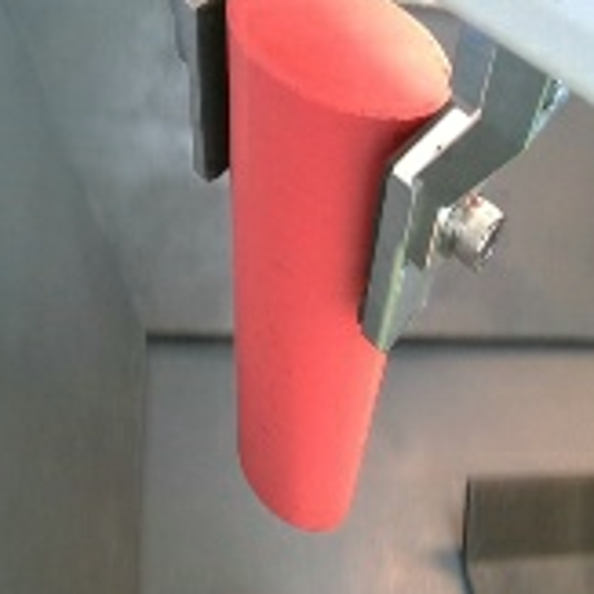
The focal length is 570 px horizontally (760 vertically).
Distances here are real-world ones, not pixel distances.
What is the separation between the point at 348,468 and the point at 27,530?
0.170 m

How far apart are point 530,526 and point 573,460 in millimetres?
88

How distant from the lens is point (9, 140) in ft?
1.177

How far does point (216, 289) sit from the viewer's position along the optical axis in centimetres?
43.5

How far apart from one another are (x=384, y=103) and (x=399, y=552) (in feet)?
0.965

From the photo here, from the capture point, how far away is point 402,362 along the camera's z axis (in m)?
0.459

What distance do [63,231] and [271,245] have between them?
0.278 m

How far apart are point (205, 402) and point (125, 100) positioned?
177mm

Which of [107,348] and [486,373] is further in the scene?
[486,373]

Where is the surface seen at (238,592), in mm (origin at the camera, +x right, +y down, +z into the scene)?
(-35, 132, 331)

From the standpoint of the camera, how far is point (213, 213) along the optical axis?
0.434m

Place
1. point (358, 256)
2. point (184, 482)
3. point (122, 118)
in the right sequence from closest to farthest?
point (358, 256) → point (184, 482) → point (122, 118)

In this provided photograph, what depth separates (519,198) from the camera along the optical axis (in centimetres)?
48.1

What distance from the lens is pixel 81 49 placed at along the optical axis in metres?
0.413

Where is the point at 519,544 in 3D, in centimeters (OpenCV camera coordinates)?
(14.2, 12.0, 36.7)

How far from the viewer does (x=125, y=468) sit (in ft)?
1.129

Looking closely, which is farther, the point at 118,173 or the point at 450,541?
the point at 118,173

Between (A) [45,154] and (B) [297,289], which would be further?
(A) [45,154]

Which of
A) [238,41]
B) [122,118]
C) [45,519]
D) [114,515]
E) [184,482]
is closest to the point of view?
[238,41]

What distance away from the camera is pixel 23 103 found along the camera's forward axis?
38.5 centimetres

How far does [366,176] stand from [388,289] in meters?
0.019

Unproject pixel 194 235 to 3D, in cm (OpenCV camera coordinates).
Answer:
(-7.8, -3.5, 43.2)

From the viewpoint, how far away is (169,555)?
336mm
